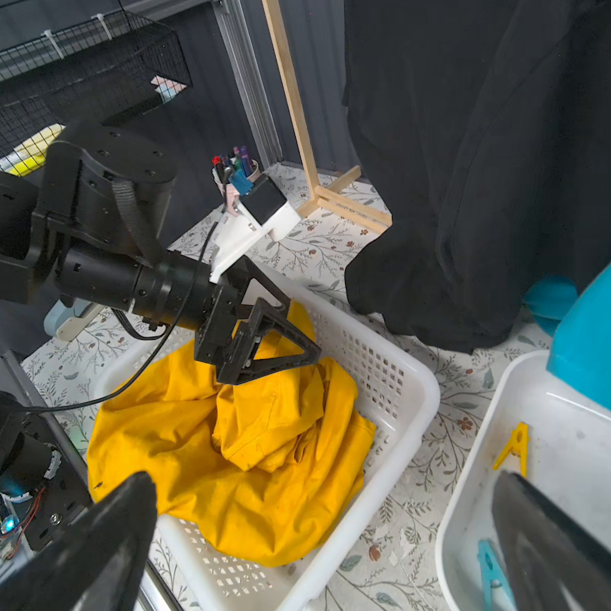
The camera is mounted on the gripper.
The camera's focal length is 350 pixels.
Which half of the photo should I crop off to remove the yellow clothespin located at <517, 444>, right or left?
right
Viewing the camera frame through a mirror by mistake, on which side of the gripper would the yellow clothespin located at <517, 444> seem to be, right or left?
left
